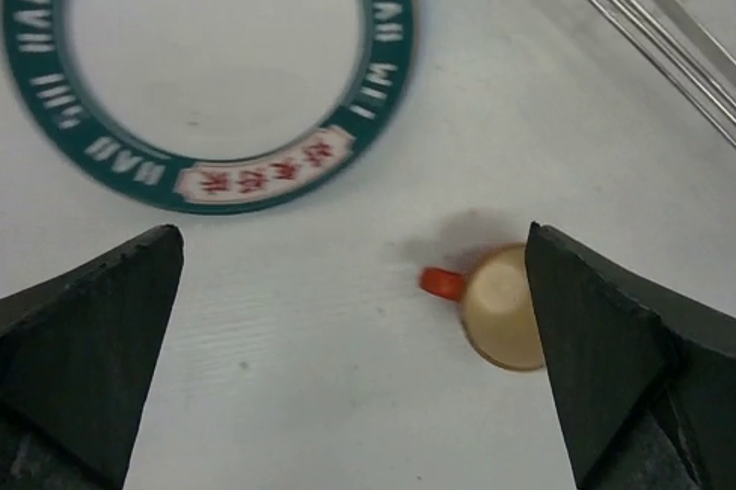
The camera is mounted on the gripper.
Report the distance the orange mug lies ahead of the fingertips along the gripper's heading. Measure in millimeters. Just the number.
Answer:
67
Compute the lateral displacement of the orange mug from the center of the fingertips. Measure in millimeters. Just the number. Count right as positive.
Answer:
69
